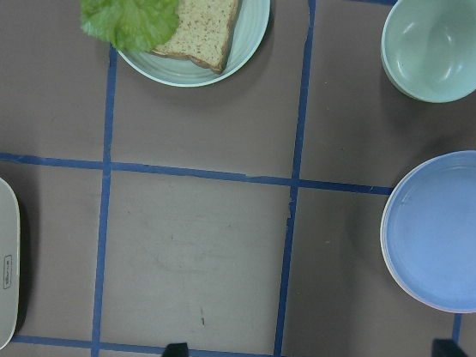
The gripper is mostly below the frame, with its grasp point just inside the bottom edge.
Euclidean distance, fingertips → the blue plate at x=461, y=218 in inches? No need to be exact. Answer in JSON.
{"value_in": 17}
